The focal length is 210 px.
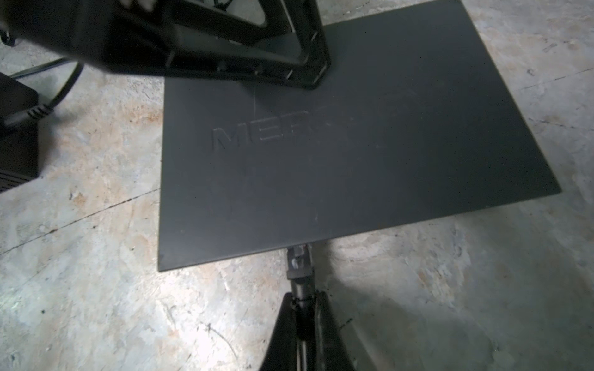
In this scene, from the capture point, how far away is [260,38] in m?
0.122

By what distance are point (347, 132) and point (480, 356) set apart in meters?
0.105

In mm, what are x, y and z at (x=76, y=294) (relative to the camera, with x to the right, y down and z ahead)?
(-114, 53, 116)

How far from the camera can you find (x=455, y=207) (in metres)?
0.082

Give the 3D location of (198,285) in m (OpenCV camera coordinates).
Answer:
(-0.049, 0.047, 0.109)

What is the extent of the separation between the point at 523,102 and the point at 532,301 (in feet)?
0.317

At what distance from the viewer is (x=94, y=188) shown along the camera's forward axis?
132mm

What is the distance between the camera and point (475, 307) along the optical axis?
0.298 ft

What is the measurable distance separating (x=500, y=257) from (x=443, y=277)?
2.8 cm

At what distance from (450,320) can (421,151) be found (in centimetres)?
7.0

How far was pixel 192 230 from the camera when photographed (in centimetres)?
9.4

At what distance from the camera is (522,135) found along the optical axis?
0.088m

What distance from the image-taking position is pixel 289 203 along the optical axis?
0.308ft

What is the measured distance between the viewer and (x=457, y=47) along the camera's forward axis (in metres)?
0.105

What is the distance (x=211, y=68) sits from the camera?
0.070 metres

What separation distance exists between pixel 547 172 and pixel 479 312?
0.200ft

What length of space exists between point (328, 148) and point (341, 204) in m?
0.025

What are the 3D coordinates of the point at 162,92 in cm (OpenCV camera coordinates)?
(-9.0, -5.9, 14.5)
